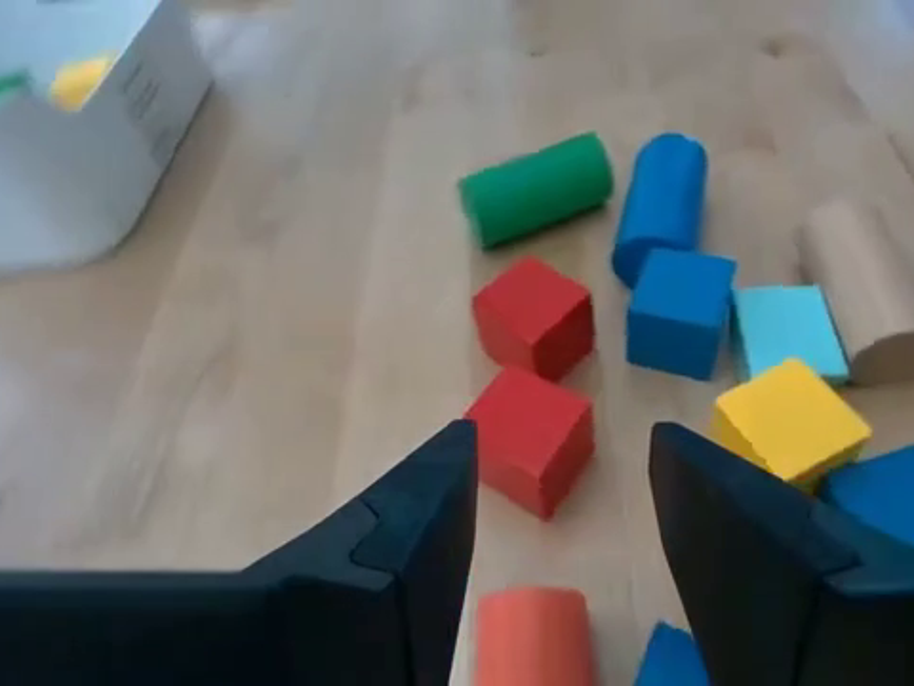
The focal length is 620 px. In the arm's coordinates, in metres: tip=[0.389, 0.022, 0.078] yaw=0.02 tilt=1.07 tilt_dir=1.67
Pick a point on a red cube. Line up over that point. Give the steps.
Red cube: pixel (528, 439)
Going straight down, the gripper lands at: (595, 612)
Gap right in the picture: about -0.014 m
Gap up in the picture: about 0.038 m
Picture right, in the arm's axes = (cos(yaw), sin(yaw)) = (cos(0.02), sin(0.02)) = (1.000, 0.020)
Picture up, in the arm's axes = (-sin(yaw), cos(yaw)) = (-0.020, 1.000)
Move = gap right * picture right + gap up * picture up = -0.014 * (1.000, 0.020) + 0.038 * (-0.020, 1.000) = (-0.015, 0.038) m
Target = tip + move = (0.389, 0.022) + (-0.015, 0.038) = (0.374, 0.060) m
Distance to move = sqrt((-0.015)^2 + 0.038^2) = 0.041 m
Lined up to begin with (within 0.02 m)? 0.041 >= 0.02, so no
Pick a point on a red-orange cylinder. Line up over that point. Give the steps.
Red-orange cylinder: pixel (532, 639)
Going straight down, the gripper lands at: (595, 612)
Gap right in the picture: about -0.015 m
Gap up in the picture: about -0.014 m
Picture right, in the arm's axes = (cos(yaw), sin(yaw)) = (cos(0.02), sin(0.02)) = (1.000, 0.020)
Picture up, in the arm's axes = (-sin(yaw), cos(yaw)) = (-0.020, 1.000)
Move = gap right * picture right + gap up * picture up = -0.015 * (1.000, 0.020) + (-0.014) * (-0.020, 1.000) = (-0.015, -0.014) m
Target = tip + move = (0.389, 0.022) + (-0.015, -0.014) = (0.374, 0.008) m
Distance to move = sqrt((-0.015)^2 + (-0.014)^2) = 0.021 m
Lined up to begin with (within 0.02 m)? 0.021 >= 0.02, so no
